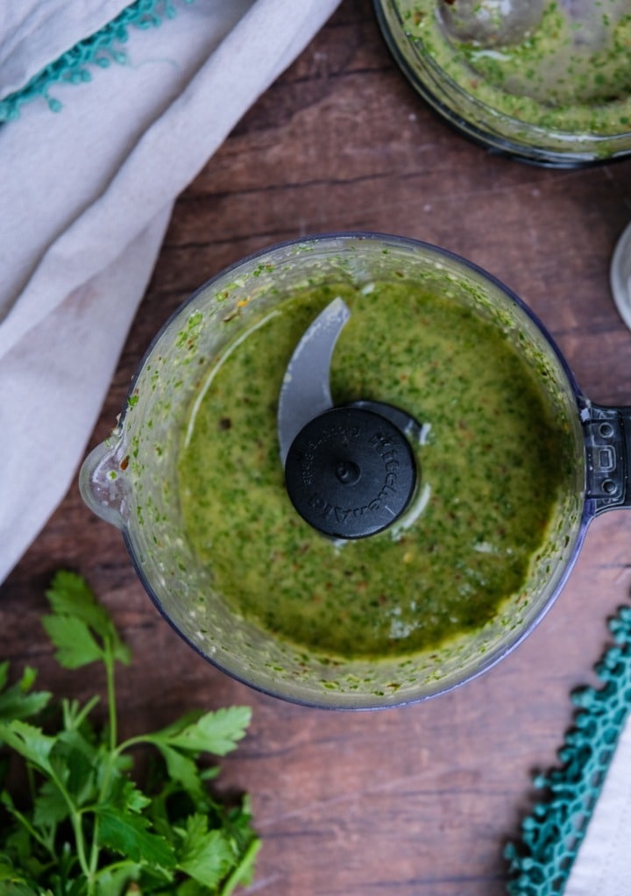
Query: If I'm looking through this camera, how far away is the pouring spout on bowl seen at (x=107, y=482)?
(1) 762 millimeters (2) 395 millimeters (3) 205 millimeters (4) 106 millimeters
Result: (2) 395 millimeters
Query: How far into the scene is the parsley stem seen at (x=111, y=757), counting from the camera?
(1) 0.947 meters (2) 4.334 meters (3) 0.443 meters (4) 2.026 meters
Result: (3) 0.443 meters
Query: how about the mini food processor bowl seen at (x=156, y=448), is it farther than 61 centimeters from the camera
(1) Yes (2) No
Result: (2) No
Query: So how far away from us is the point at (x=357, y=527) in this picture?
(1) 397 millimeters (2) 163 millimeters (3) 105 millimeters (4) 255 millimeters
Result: (1) 397 millimeters
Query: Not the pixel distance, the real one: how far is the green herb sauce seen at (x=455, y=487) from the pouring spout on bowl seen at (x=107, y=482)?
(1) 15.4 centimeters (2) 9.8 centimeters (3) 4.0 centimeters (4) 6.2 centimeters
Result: (2) 9.8 centimeters
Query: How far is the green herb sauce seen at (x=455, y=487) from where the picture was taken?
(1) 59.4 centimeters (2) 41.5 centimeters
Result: (2) 41.5 centimeters
